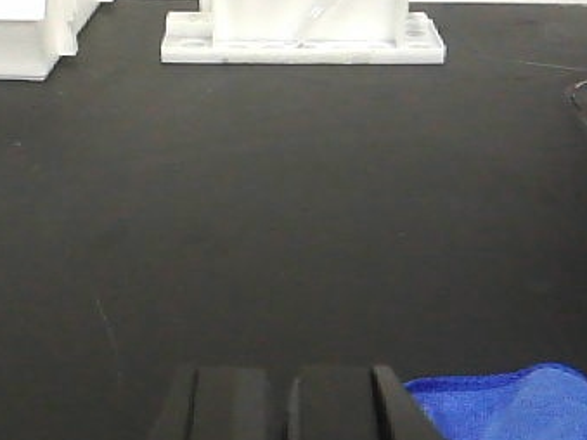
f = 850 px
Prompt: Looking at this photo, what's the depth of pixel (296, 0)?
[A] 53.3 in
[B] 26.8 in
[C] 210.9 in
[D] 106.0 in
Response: [B]

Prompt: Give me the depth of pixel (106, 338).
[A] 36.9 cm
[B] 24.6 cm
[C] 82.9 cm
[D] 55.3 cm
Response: [A]

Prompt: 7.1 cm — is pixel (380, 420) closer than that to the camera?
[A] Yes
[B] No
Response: [B]

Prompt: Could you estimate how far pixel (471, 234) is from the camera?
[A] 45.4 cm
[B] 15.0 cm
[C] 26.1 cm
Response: [A]

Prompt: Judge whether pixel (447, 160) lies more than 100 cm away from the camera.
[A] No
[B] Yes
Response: [A]

